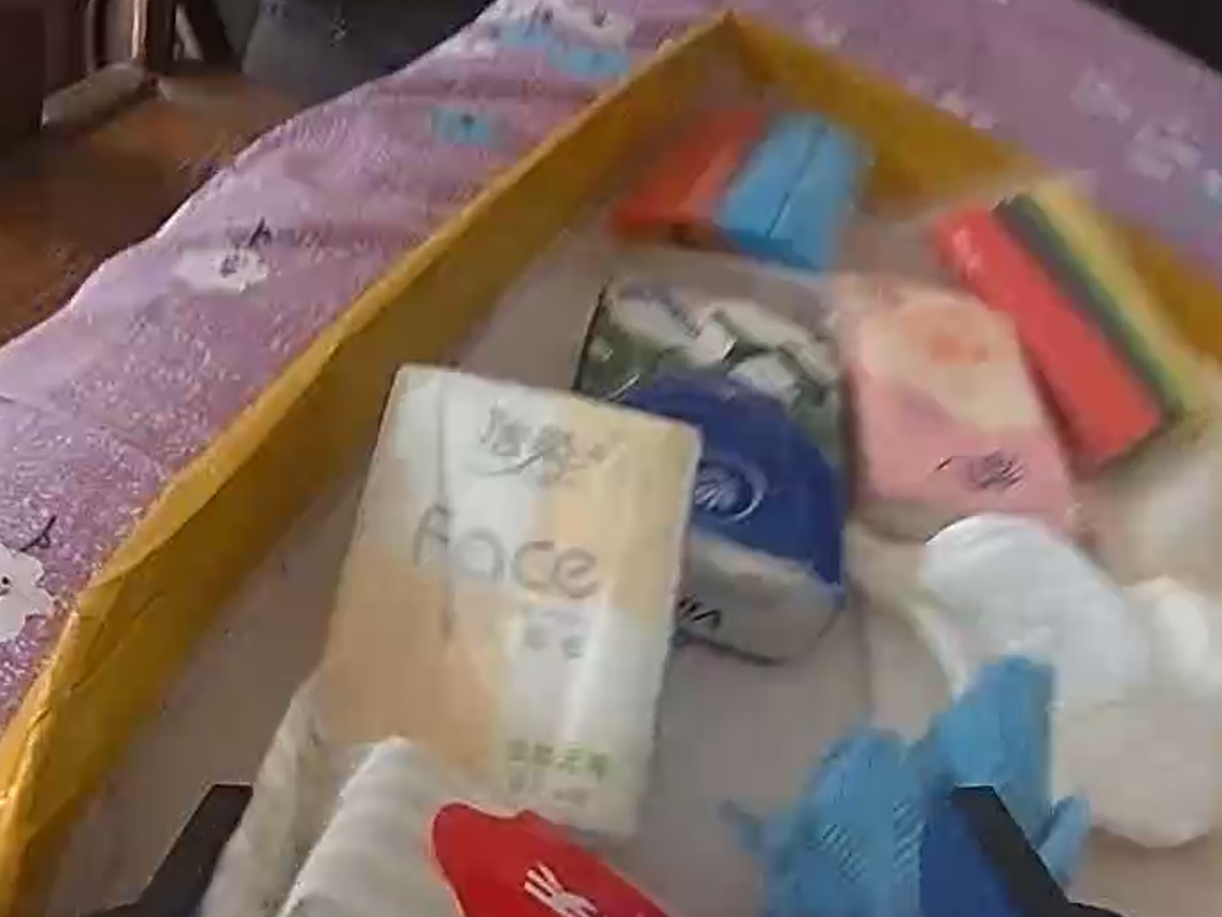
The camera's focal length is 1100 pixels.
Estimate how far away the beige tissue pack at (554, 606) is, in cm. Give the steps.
Physical size ≈ 4.9 cm
Opposite edges: (344, 557), (672, 635)
Size in pixels = √((672 − 344)² + (635 − 557)²) = 337 px
Depth = focal length × physical size ÷ size in pixels = 1100 × 4.9 ÷ 337 = 16.0 cm
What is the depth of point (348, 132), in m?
0.266
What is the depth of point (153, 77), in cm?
75.1
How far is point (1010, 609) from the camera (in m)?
0.202
